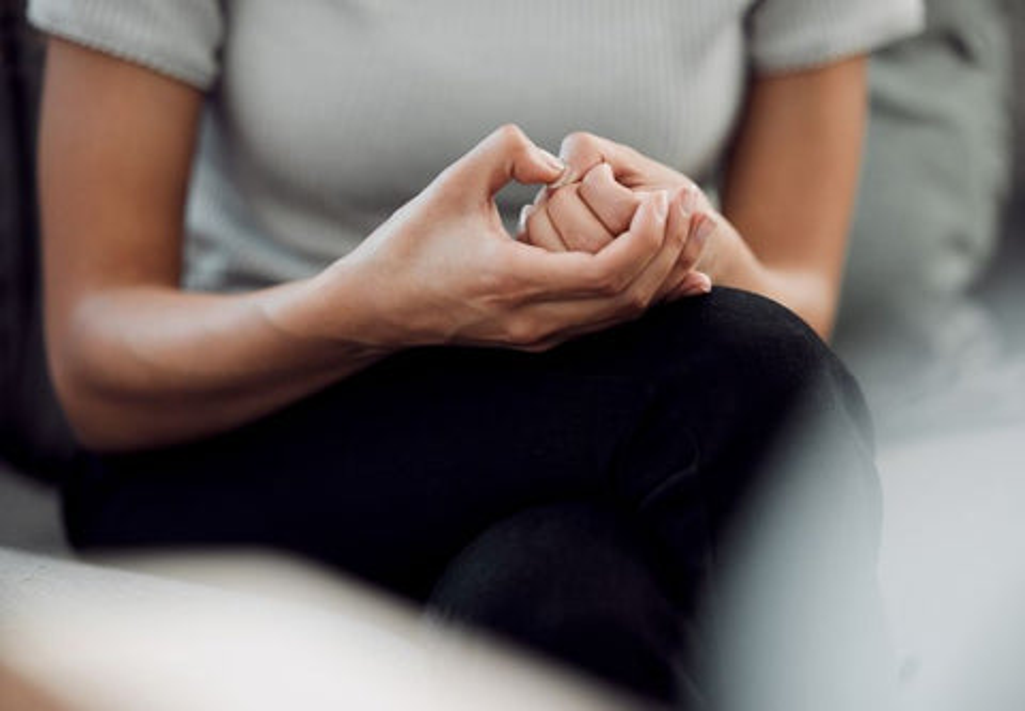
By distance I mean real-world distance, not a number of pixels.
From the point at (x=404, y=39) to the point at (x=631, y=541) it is 0.4 metres.
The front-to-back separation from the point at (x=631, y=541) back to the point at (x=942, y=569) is 0.3 metres.
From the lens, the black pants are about 1.3 metres away.
